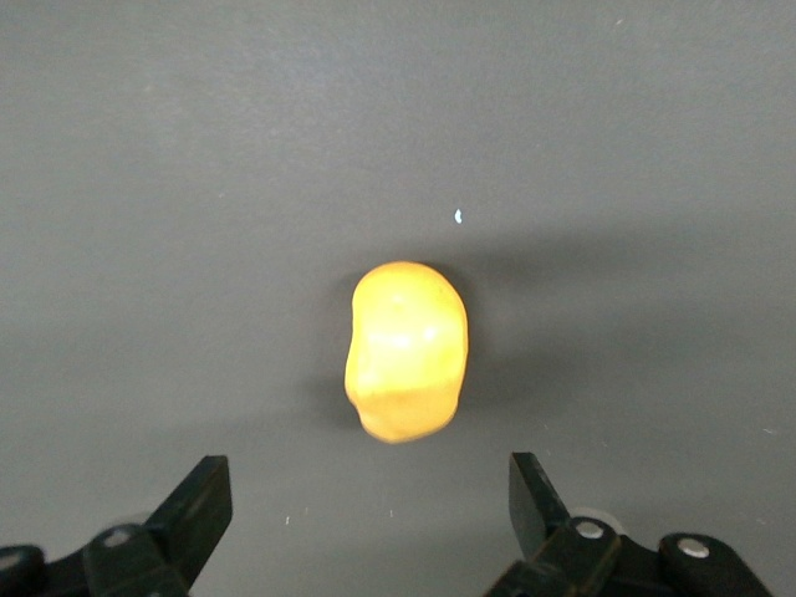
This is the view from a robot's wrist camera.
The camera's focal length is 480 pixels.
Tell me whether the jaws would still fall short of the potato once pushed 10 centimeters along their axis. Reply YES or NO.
NO

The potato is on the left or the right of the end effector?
right

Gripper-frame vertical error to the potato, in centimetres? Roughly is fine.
3 up

